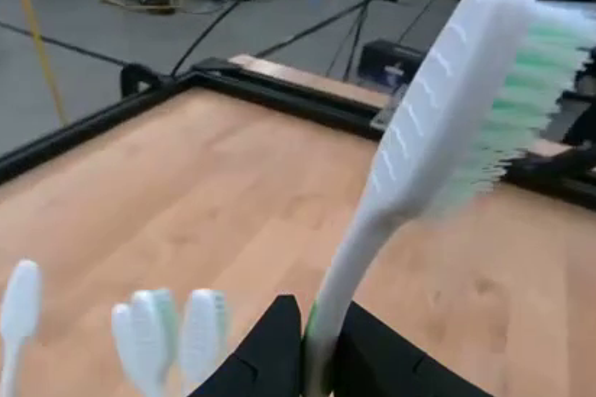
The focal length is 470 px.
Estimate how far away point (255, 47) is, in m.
3.56
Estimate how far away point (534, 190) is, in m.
0.57
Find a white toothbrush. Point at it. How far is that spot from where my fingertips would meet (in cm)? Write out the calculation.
Where the fingertips would meet: at (309, 312), depth ≈ 11.0 cm
White toothbrush: at (201, 342), depth ≈ 15.3 cm
Forward = object depth - fingertip depth = 15.3 - 11.0 = 4.3 cm
Right of the fingertips ≈ -3.1 cm
Down from the fingertips ≈ 1.7 cm
Distance = √(forward² + right² + down²) = √(4.3² + (-3.1)² + 1.7²) = 5.6 cm
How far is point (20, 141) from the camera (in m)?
2.18
